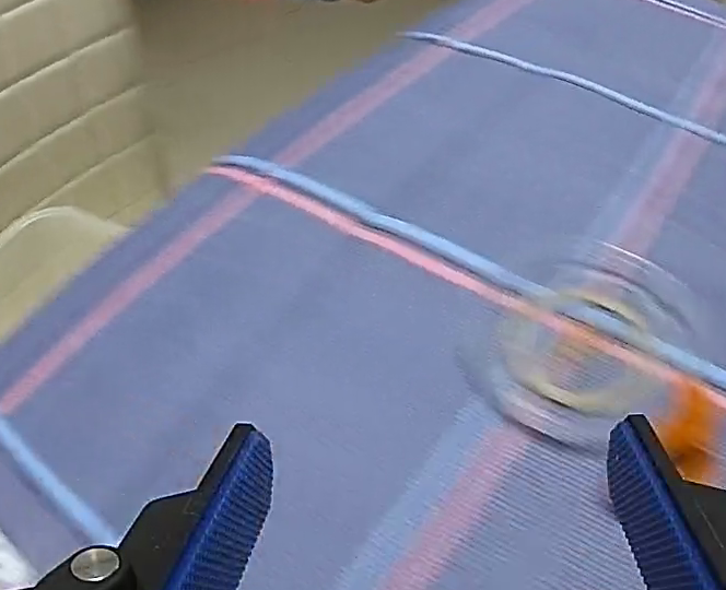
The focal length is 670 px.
### What is the depth value of the point at (209,172) in centimetres?
32.6 cm

### the camera and the point at (226,80) less than 83 cm apart?
nope

### The point at (540,44) or the point at (353,209), which one's closer?
the point at (353,209)

